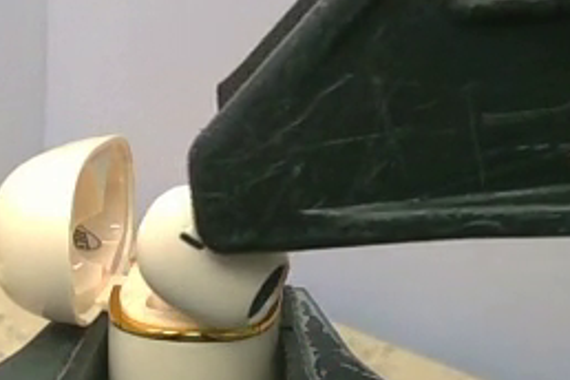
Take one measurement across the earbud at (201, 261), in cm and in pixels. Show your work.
Real size: about 1.9 cm
Endpoints: (143, 221), (270, 309)
Size in pixels = sqrt((270 - 143)^2 + (309 - 221)^2) = 155 px
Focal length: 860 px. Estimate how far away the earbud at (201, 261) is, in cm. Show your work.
Distance from the camera = focal length * real size / size in pixels = 860 * 1.9 / 155 = 10.5 cm
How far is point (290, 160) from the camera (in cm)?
9.3
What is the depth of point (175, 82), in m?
0.827
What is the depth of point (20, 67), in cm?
87.5
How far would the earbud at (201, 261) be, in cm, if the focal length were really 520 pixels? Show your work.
Distance from the camera = focal length * real size / size in pixels = 520 * 1.9 / 155 = 6.4 cm
